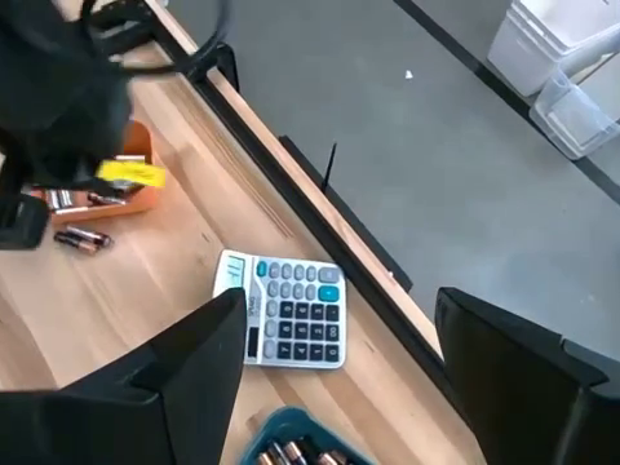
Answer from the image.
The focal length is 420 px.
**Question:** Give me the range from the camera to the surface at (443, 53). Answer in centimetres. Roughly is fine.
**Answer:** 191

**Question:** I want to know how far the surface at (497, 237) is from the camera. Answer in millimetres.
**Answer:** 1546

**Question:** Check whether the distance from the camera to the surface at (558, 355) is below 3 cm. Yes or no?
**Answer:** no

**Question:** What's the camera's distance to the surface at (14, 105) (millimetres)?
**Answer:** 199

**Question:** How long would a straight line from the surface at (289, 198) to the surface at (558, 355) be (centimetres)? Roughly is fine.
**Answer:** 47

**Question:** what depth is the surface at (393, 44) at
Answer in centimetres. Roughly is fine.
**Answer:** 190

